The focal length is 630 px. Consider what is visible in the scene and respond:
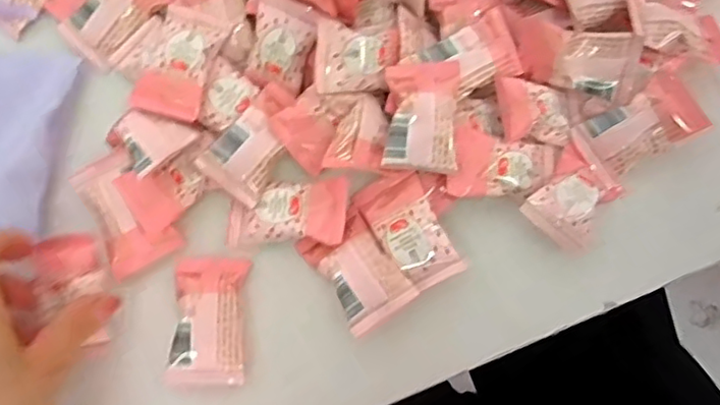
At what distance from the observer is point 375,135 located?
35.6cm

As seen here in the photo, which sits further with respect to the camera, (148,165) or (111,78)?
(111,78)

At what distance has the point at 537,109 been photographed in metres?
0.362

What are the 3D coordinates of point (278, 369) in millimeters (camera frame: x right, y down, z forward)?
(-44, 91, 348)

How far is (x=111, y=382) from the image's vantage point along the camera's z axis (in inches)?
13.73

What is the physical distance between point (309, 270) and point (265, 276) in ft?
0.081

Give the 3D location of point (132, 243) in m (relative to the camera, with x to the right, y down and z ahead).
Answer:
(-0.129, 0.023, 0.364)

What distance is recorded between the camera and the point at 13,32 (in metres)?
0.409

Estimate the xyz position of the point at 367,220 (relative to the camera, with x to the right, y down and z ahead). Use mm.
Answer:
(4, 10, 364)

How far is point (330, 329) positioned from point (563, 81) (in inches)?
7.73

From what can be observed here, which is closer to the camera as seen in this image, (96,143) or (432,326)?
(432,326)

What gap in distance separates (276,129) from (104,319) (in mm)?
138

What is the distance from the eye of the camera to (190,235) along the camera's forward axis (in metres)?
0.370

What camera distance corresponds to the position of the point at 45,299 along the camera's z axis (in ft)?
1.147

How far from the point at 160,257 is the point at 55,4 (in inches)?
7.24

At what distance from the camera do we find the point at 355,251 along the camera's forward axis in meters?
0.350

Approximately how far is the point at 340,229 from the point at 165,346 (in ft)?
0.376

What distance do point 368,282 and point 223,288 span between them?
8.0cm

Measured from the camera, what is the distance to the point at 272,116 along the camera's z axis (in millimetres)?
368

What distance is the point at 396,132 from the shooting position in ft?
1.142
